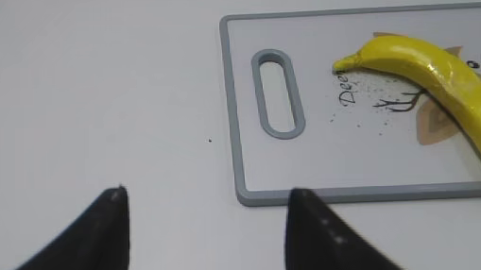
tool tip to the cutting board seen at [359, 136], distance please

about 31.4 centimetres

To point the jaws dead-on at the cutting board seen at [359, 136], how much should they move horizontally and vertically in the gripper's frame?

right by 13.5 centimetres, down by 9.8 centimetres

